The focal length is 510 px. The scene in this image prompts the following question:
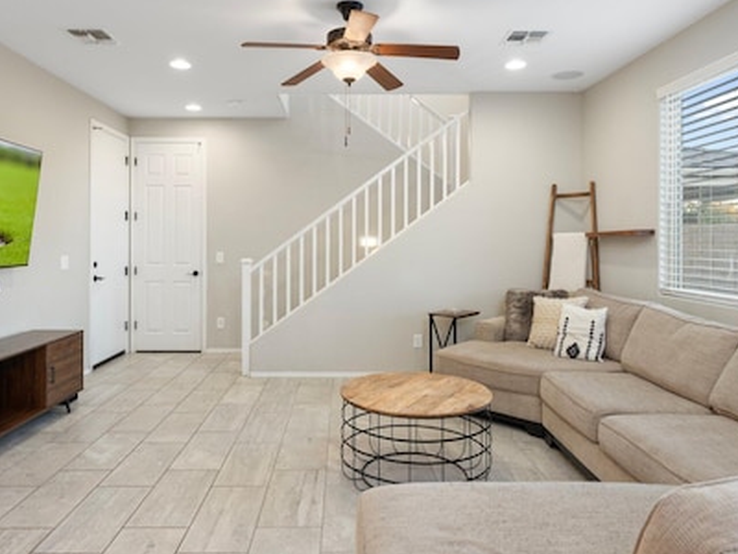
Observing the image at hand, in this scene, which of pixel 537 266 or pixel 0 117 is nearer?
pixel 0 117

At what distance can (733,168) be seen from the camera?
3139 millimetres

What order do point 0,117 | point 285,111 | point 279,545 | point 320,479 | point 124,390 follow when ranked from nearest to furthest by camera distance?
1. point 279,545
2. point 320,479
3. point 0,117
4. point 124,390
5. point 285,111

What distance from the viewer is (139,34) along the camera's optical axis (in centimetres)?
334

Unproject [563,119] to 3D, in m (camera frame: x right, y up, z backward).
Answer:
(1.87, 1.53, -4.94)

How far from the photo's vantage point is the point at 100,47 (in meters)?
3.55

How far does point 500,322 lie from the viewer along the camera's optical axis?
442 centimetres

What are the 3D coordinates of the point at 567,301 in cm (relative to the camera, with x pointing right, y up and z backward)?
(155, -18, -413)

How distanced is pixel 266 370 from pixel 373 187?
2433 millimetres

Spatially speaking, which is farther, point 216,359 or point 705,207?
point 216,359

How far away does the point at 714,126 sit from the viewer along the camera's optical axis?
129 inches

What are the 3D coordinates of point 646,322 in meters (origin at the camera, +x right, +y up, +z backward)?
(1.78, -0.28, -3.41)

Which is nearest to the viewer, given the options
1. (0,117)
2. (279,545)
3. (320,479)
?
(279,545)

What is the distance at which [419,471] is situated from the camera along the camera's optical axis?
3062 mm

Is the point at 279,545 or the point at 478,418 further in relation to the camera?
the point at 478,418

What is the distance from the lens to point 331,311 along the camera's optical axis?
499cm

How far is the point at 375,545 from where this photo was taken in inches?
57.8

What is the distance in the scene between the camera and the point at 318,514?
8.38 feet

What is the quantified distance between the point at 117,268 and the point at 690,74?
17.8 feet

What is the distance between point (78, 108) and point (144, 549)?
13.1 ft

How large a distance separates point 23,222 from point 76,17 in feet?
5.01

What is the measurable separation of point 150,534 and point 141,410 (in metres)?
1.79

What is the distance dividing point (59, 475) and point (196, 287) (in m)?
3.10
